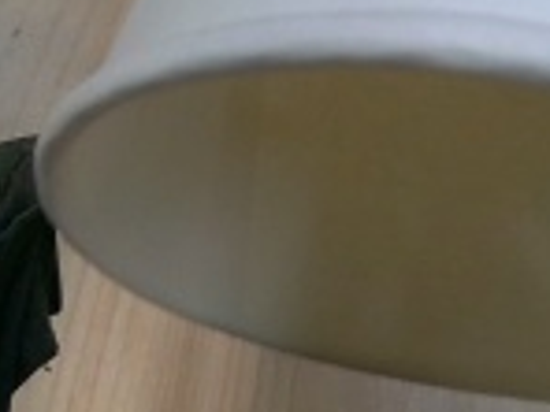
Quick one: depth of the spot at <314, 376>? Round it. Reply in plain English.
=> I'd say 20cm.
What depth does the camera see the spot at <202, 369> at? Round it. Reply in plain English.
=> Estimated at 19cm.
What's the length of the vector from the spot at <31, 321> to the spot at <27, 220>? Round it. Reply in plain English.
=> I get 1cm.
